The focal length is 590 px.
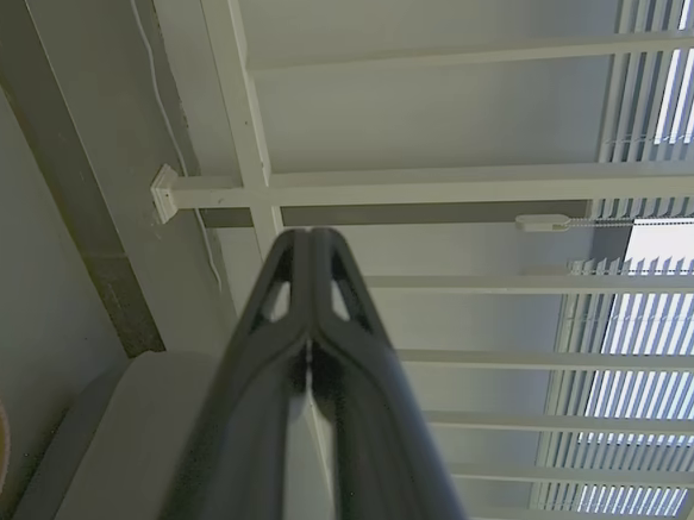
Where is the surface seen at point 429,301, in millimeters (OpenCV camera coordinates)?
(162, 80, 1180)

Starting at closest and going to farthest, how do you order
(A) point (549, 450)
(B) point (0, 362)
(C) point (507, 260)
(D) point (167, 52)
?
(B) point (0, 362) → (D) point (167, 52) → (C) point (507, 260) → (A) point (549, 450)

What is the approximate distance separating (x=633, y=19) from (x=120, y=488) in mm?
856

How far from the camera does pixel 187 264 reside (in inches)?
40.25

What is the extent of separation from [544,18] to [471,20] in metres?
0.109

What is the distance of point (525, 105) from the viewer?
39.74 inches

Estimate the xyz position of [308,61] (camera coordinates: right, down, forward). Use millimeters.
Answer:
(-49, -264, 749)

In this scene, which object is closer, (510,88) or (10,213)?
(10,213)

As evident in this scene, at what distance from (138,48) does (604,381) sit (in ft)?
3.488

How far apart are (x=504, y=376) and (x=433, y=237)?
1.118ft

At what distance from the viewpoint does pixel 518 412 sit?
131.0 cm

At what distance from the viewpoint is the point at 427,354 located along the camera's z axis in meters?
1.127

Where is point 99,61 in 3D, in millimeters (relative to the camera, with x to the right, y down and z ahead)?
(-324, -261, 717)

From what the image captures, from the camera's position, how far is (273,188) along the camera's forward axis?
0.867 metres

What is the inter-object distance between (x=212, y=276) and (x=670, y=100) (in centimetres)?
83.1

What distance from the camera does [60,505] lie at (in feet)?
1.970

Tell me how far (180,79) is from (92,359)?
496mm

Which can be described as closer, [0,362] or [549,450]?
[0,362]

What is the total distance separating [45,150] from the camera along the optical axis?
26.80 inches

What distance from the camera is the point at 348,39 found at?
3.122 ft

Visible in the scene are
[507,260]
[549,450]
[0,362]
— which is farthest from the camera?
[549,450]

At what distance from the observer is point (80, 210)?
743mm

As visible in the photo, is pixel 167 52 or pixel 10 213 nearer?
pixel 10 213
